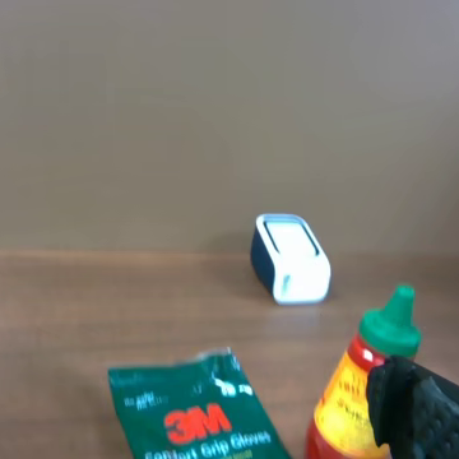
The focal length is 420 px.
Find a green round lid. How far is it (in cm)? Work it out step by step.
Pixel: (389, 332)
Edges: (361, 321), (411, 321)
Span in pixels = 411 − 361 = 50 px
Actual span ≈ 3.3 cm
Depth = focal length × actual span ÷ span in pixels = 420 × 3.3 ÷ 50 = 27.7 cm
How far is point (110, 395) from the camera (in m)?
0.406
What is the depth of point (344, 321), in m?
0.562
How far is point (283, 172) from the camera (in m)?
0.680
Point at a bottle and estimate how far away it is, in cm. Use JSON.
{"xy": [341, 432], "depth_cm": 31.9}
